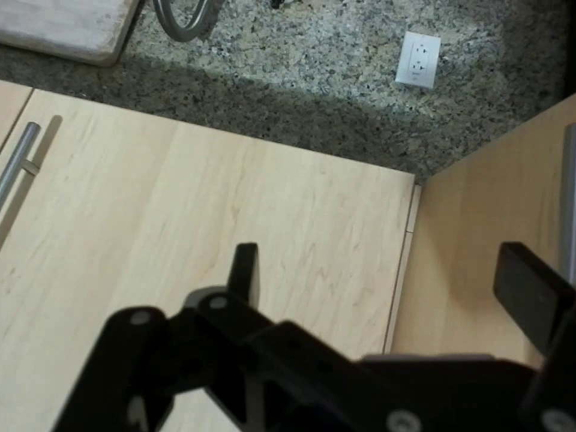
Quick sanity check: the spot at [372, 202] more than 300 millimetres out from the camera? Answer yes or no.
Yes.

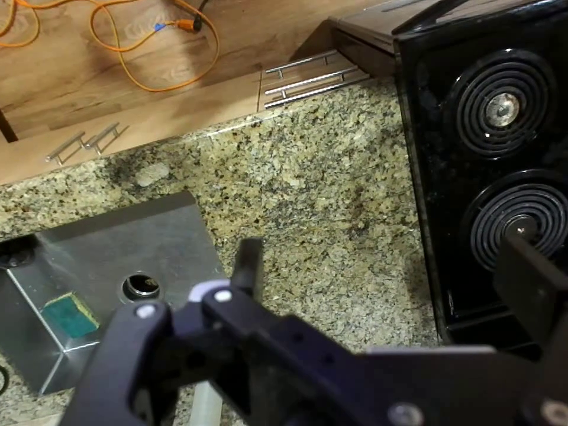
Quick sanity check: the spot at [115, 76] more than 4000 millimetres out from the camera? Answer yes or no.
No.

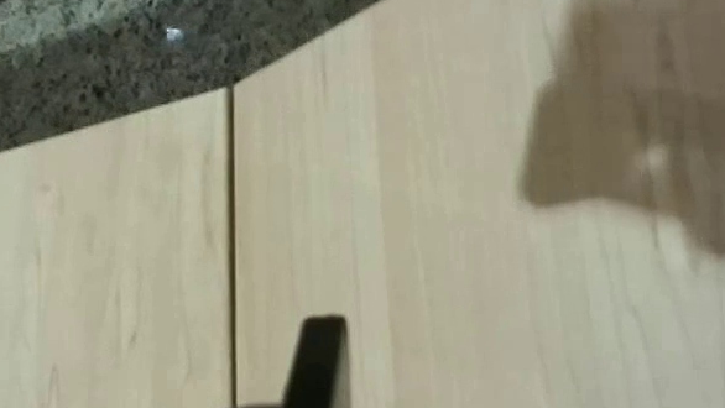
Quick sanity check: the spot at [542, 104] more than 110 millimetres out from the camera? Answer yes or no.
Yes.

